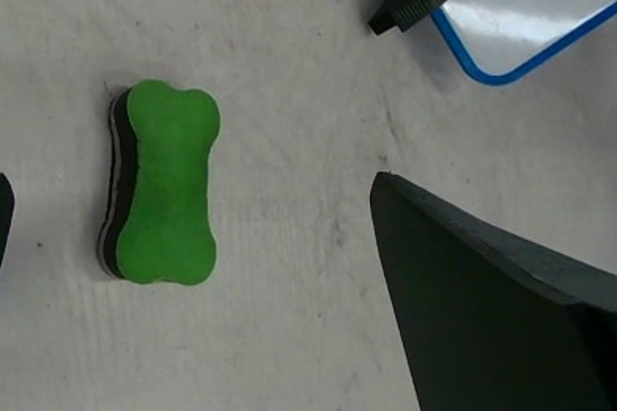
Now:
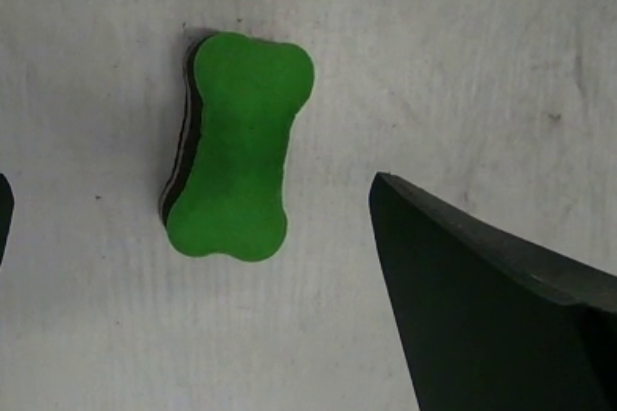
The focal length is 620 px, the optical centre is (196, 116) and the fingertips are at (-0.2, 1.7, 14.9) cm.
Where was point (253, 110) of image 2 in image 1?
[178, 144]
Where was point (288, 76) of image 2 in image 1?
[201, 116]
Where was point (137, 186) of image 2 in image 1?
[75, 232]
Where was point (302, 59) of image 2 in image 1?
[209, 102]
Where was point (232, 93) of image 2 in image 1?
[159, 130]
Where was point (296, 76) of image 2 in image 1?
[207, 116]
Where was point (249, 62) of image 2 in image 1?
[169, 104]
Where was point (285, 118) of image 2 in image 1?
[203, 151]
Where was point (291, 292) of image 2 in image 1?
[217, 325]
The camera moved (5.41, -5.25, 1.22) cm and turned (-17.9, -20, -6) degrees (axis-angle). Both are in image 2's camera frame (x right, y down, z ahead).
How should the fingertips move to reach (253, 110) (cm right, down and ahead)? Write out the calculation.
Match in image 1: (178, 144)
Lens distortion: small
With the camera's turn undone = (178, 144) rotated by (17.9, 20, 6) degrees = (414, -49)
Shift in x = 414 − 253 = 161 px
Pixels from centre = 414 − 196 = 218 px
Depth = (focal length × move right − pixels from centre × move ahead) / shift = (620 × 5.41 − 218 × 1.22) / 161 = (3354.2 − 265.96) / 161 = 3088.24 / 161 = 19.2 cm
Right of the camera = (x − centre x) × depth / focal length = (253 − 196) × 19.2 / 620 = 1.8 cm
Down from the camera = (y − centre y) × depth / focal length = (110 − 116) × 19.2 / 620 = -0.2 cm
Offset = (right, down, depth) − fingertips = (1.8, -0.2, 19.2) − (-0.2, 1.7, 14.9) = (2.0, -1.9, 4.3) cm
Would the fingertips close on that exact spot? no
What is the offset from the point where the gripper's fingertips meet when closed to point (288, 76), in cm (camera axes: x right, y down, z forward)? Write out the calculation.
Match in image 1: (201, 116)
Lens distortion: small
With the camera's turn undone = (201, 116) rotated by (17.9, 20, 6) degrees = (446, -80)
Shift in x = 446 − 288 = 158 px
Pixels from centre = 446 − 196 = 250 px
Depth = (focal length × move right − pixels from centre × move ahead) / shift = (620 × 5.41 − 250 × 1.22) / 158 = (3354.2 − 305) / 158 = 3049.2 / 158 = 19.3 cm
Right of the camera = (x − centre x) × depth / focal length = (288 − 196) × 19.3 / 620 = 2.9 cm
Down from the camera = (y − centre y) × depth / focal length = (76 − 116) × 19.3 / 620 = -1.2 cm
Offset = (right, down, depth) − fingertips = (2.9, -1.2, 19.3) − (-0.2, 1.7, 14.9) = (3.1, -2.9, 4.4) cm
Would the fingertips close on that exact spot? no
